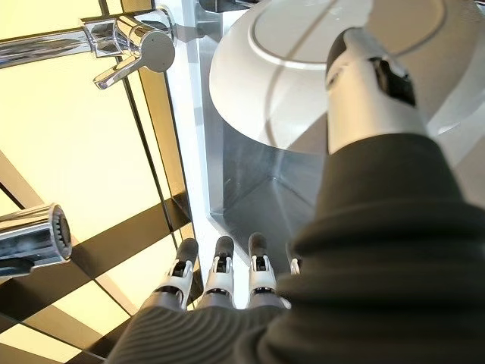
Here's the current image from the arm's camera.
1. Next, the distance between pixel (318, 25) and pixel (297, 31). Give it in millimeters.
I'd say 13 mm.
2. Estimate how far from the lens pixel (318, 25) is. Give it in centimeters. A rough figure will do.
Around 14 cm.
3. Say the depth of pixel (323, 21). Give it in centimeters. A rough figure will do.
I'd say 14 cm.
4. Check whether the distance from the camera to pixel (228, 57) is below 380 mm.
Yes
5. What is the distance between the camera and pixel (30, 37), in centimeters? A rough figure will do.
Looks like 22 cm.
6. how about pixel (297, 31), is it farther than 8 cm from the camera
Yes
